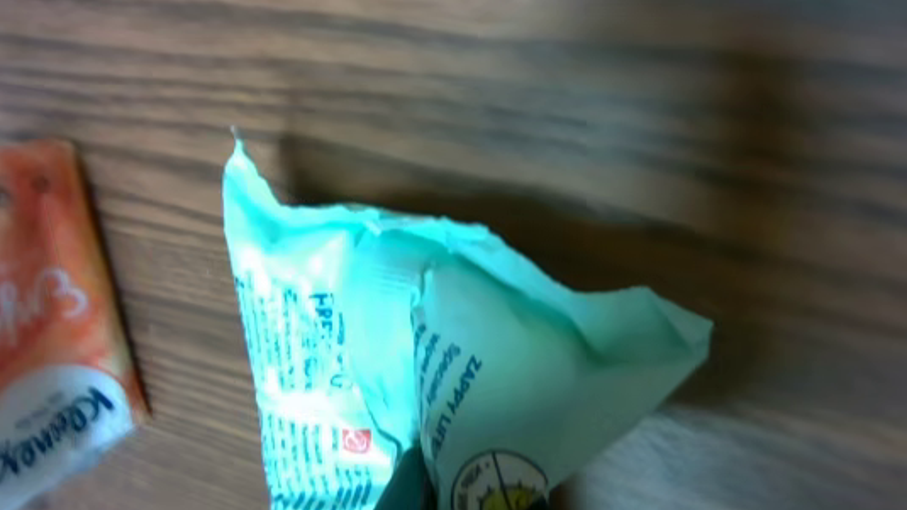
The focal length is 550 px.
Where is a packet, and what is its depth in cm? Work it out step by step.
Position in the image: (39, 399)
Endpoints: (41, 141), (41, 492)
Size in pixels = 492 - 141 = 351 px
True size ≈ 7.8 cm
Distance = focal length * true size / size in pixels = 550 * 7.8 / 351 = 12.2 cm
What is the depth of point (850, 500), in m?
0.092
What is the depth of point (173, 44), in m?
0.105
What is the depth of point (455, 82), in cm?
9.0
